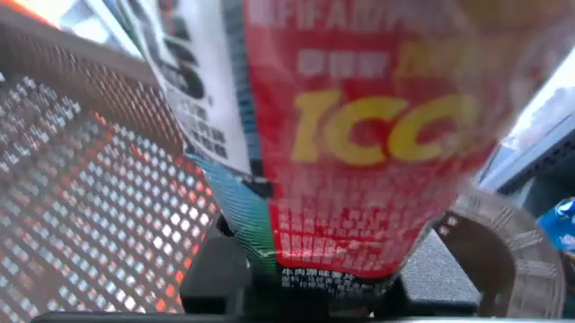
Query: Please report the distance between the lens and the spot at pixel (553, 294). A rough figure will do. Reply in plain English.
Result: Looking through the camera, the spot at pixel (553, 294) is about 133 mm away.
